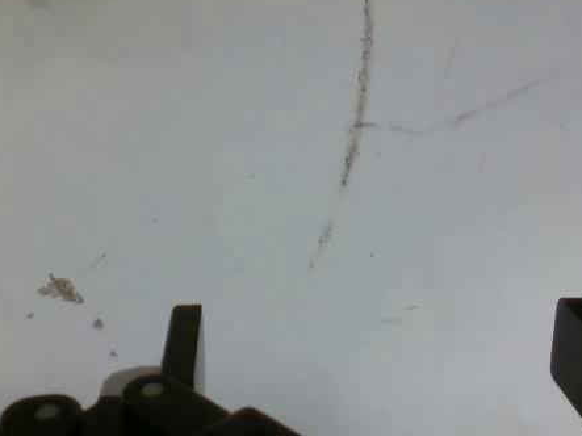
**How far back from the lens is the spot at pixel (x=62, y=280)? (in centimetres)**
Close to 34.2 cm.

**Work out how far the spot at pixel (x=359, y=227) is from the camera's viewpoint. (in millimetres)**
Somewhere near 351 mm.

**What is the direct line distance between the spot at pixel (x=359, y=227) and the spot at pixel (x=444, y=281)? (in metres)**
Around 0.043 m.

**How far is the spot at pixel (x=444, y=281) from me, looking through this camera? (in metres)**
I'd estimate 0.346 m.

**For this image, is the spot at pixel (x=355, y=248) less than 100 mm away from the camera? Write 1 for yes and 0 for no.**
0

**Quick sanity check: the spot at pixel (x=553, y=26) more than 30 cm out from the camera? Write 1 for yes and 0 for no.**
1

